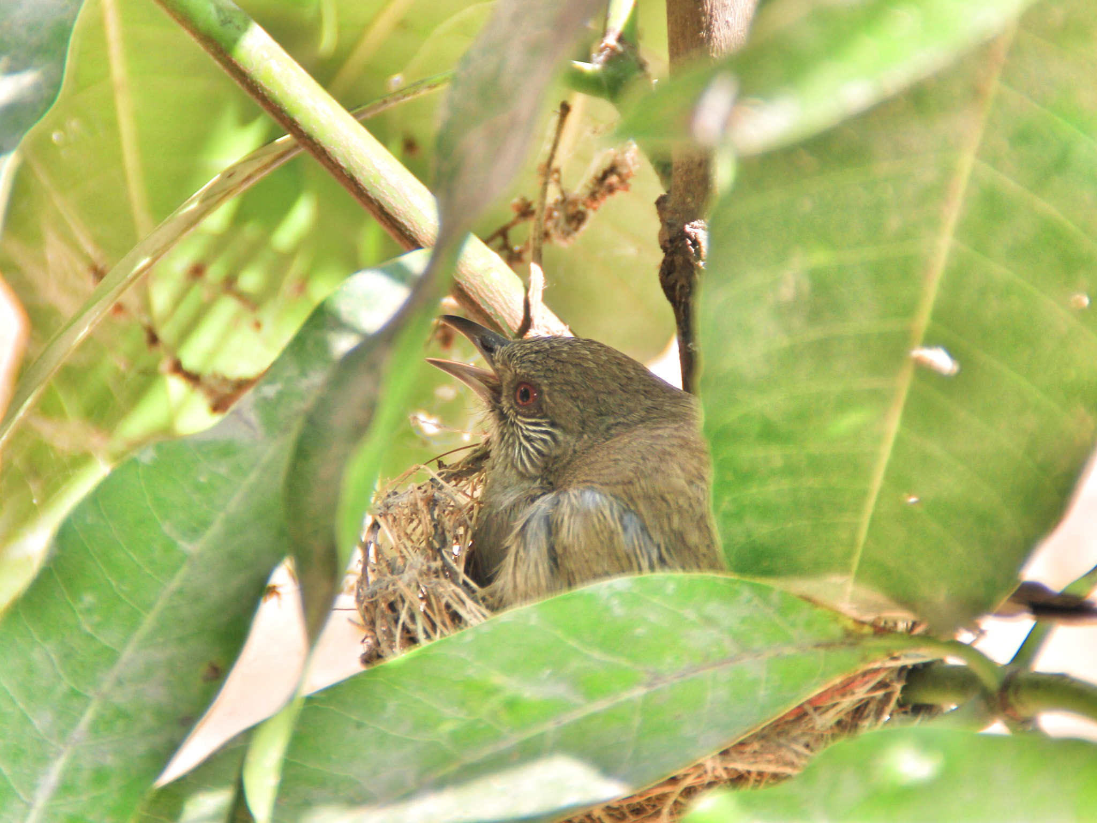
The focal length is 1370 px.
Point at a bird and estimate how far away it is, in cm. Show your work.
Position in the image: (583, 466)
Edge pixels: (453, 315), (648, 572)
Size in the image = √((648 − 453)² + (572 − 315)²) = 323 px
True size ≈ 5.2 cm
Distance from the camera = focal length × true size ÷ size in the image = 1370 × 5.2 ÷ 323 = 22.1 cm
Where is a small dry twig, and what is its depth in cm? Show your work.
Position in the image: (539, 234)
Edge pixels: (521, 337), (563, 100)
Size in the image = √((563 − 521)² + (337 − 100)²) = 241 px
True size ≈ 3.5 cm
Distance from the camera = focal length × true size ÷ size in the image = 1370 × 3.5 ÷ 241 = 19.9 cm
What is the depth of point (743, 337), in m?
0.121
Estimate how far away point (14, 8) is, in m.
0.143
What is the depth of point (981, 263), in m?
0.118
